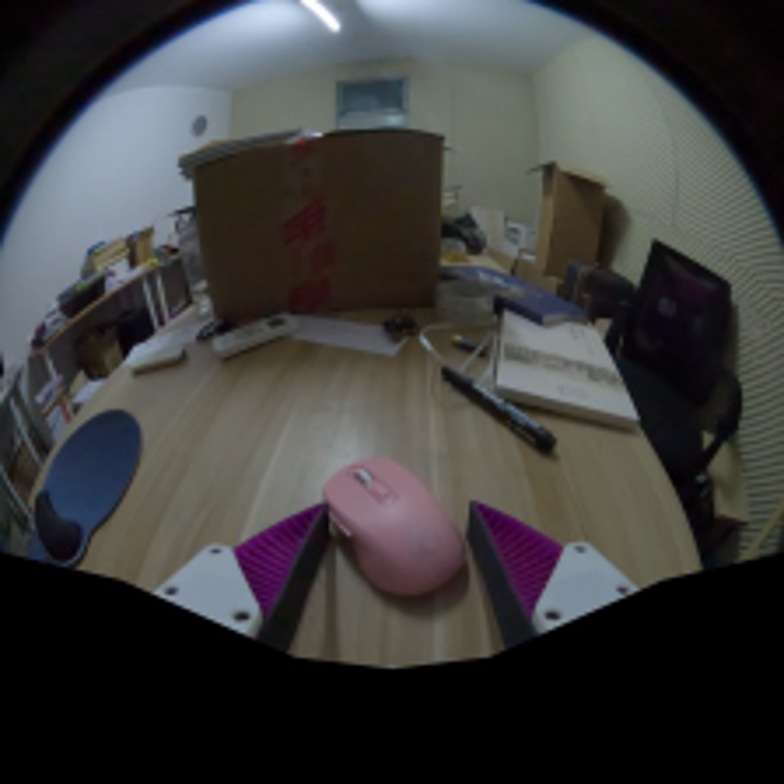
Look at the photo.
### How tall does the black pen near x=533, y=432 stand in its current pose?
0.016 m

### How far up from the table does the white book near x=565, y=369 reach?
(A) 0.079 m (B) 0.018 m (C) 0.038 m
B

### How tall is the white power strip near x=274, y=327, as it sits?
0.019 m

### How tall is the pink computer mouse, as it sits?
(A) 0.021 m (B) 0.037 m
B

